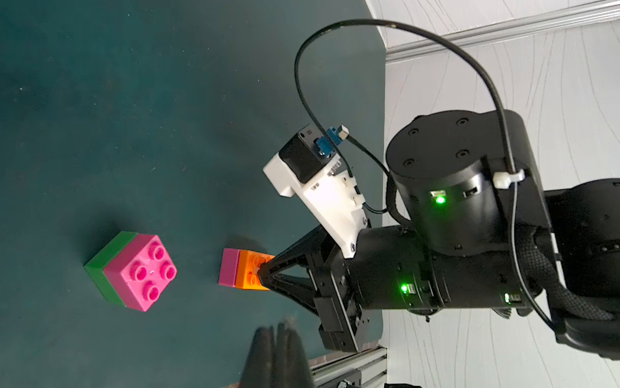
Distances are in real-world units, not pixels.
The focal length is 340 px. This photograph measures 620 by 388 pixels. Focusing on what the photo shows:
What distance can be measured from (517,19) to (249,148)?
0.817 meters

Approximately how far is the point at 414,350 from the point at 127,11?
0.799 m

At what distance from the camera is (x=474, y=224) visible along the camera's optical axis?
200 millimetres

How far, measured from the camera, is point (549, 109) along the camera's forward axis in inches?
31.53

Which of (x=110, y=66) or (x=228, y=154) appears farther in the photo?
(x=228, y=154)

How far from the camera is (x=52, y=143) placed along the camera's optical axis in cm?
18.9

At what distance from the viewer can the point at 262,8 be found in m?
0.394

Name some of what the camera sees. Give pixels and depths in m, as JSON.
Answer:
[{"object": "green brick", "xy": [110, 264], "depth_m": 0.204}]

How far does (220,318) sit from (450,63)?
0.858 m

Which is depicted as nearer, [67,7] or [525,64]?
[67,7]

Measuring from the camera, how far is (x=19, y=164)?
17.5cm

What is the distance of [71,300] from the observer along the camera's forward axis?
7.98 inches

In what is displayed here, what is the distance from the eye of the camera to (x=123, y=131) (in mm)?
231

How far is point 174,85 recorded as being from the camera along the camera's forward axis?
0.897ft

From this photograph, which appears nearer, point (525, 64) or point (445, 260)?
point (445, 260)

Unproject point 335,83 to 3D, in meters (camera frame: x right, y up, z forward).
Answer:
(0.044, 0.188, 0.603)

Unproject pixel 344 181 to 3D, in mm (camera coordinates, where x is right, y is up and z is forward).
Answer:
(25, 10, 266)

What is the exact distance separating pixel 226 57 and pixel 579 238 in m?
0.311
